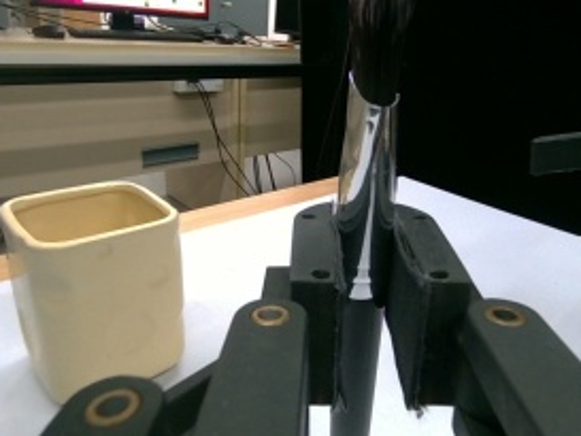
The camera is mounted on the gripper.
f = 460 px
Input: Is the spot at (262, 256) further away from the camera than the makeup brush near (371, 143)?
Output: yes
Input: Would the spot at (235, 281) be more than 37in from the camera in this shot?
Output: no
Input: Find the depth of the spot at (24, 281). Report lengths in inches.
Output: 9.6in
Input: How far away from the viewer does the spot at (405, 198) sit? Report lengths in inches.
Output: 25.3in
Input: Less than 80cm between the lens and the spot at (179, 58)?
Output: no
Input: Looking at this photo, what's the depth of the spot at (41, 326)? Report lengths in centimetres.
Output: 24.7cm
